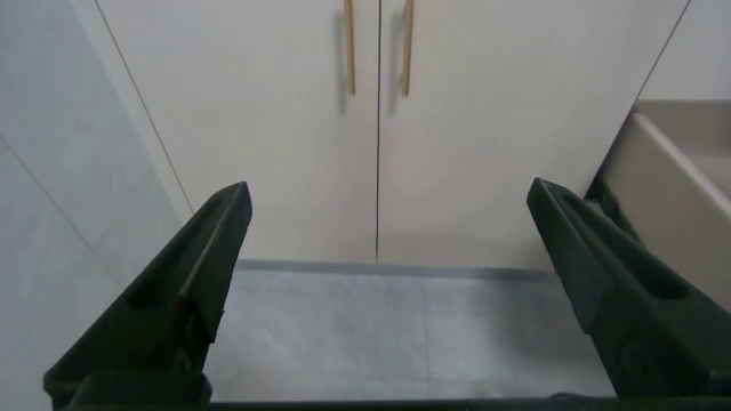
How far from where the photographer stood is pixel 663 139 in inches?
22.74

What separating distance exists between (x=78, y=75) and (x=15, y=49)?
0.095 meters

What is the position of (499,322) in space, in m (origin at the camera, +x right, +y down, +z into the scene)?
(0.352, 0.292, 0.957)

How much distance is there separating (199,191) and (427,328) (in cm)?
64.4

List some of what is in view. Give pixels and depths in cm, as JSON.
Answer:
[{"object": "handles", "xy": [351, 48], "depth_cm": 54.3}]

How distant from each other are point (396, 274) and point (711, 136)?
0.746 metres

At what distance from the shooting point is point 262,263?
3.547 feet

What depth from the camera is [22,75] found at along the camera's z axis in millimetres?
475

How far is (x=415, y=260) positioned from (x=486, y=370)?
11.97 inches

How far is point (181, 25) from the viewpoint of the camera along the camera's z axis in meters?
0.557

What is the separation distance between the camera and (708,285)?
48.2 centimetres

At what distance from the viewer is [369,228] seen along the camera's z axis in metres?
0.865

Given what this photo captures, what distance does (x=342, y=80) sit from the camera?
606mm

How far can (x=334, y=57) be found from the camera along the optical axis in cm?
57.9

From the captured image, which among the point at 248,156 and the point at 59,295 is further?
the point at 248,156

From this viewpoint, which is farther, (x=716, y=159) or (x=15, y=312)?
(x=716, y=159)

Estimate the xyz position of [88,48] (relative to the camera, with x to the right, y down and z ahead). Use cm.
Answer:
(-43.6, -25.6, 57.7)

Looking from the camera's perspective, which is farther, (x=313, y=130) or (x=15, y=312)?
(x=313, y=130)
